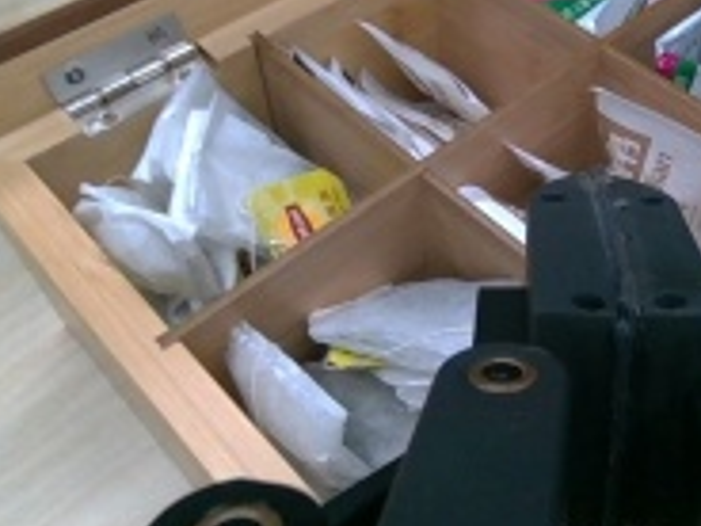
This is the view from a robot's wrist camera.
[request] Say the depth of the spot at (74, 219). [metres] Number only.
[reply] 0.208
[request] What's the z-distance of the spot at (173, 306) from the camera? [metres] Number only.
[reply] 0.207
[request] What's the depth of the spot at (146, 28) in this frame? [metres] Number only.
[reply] 0.237
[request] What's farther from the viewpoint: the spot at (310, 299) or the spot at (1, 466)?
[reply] spot at (1, 466)
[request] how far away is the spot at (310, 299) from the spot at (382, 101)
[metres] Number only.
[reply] 0.094
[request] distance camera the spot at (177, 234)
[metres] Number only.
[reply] 0.199
